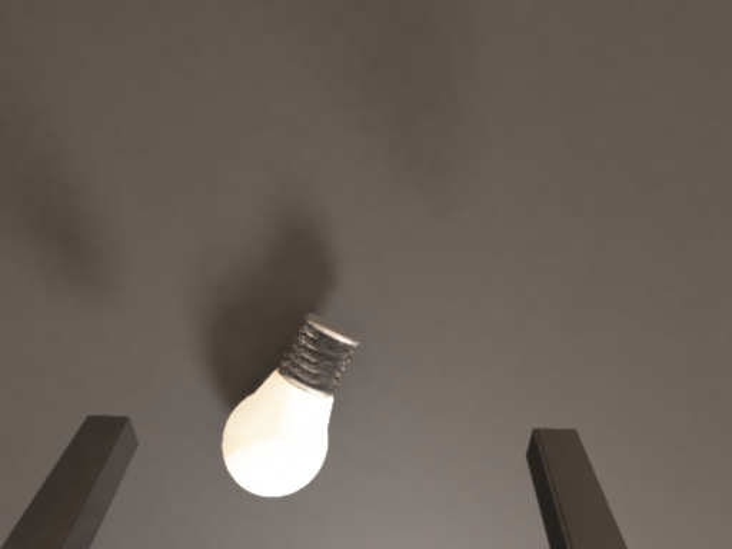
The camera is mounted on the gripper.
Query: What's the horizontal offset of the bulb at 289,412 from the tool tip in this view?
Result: left by 1.1 centimeters
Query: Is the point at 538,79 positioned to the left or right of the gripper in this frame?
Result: right
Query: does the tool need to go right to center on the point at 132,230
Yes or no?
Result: no
